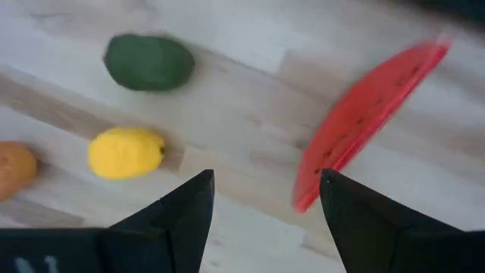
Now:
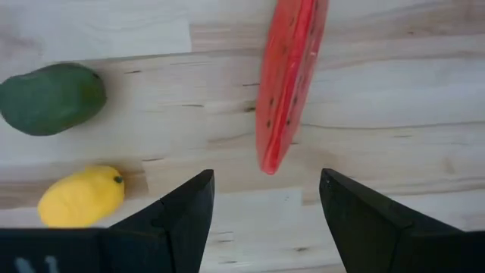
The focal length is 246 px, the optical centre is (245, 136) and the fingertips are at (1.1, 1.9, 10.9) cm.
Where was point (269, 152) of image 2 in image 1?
[307, 195]
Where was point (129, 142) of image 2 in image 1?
[184, 123]
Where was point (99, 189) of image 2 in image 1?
[146, 152]
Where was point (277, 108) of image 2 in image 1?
[333, 165]
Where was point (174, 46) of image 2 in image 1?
[264, 65]
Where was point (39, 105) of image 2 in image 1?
[140, 65]
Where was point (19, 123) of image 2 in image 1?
[118, 72]
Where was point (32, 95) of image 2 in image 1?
[139, 55]
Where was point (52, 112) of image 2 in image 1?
[147, 74]
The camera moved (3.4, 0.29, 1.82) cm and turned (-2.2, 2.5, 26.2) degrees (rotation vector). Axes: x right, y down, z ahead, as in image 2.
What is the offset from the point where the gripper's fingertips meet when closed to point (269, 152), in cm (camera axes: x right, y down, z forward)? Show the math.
Same point in image 1: (307, 195)
Lens distortion: small
With the camera's turn undone = (307, 195) rotated by (2.2, -2.5, -26.2) degrees = (313, 154)
Parallax in x = 313 - 269 = 44 px
Pixels from centre = 313 - 245 = 68 px
Depth = (focal length * move right - pixels from centre * move ahead) / parallax = (246 * 3.4 - 68 * 1.82) / 44 = (836.4 - 123.76) / 44 = 712.64 / 44 = 16.2 cm
Right of the camera = (x - centre x) * depth / focal length = (269 - 245) * 16.2 / 246 = 1.6 cm
Down from the camera = (y - centre y) * depth / focal length = (152 - 136) * 16.2 / 246 = 1.1 cm
Offset = (right, down, depth) - fingertips = (1.6, 1.1, 16.2) - (1.1, 1.9, 10.9) = (0.5, -0.8, 5.3) cm
Would the fingertips close on that exact spot? no
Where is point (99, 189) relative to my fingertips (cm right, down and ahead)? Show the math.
Same point in image 1: (146, 152)
Lens distortion: small
With the camera's turn undone = (146, 152) rotated by (2.2, -2.5, -26.2) degrees = (150, 188)
Parallax in x = 150 - 99 = 51 px
Pixels from centre = 150 - 245 = -95 px
Depth = (focal length * move right - pixels from centre * move ahead) / parallax = (246 * 3.4 - (-95) * 1.82) / 51 = (836.4 - (-172.9)) / 51 = 1009.3 / 51 = 19.8 cm
Right of the camera ~ -11.9 cm
Down from the camera ~ 4.3 cm
Offset = (right, down, depth) - fingertips = (-11.9, 4.3, 19.8) - (1.1, 1.9, 10.9) = (-13.0, 2.4, 8.9) cm
Would the fingertips close on that exact spot? no
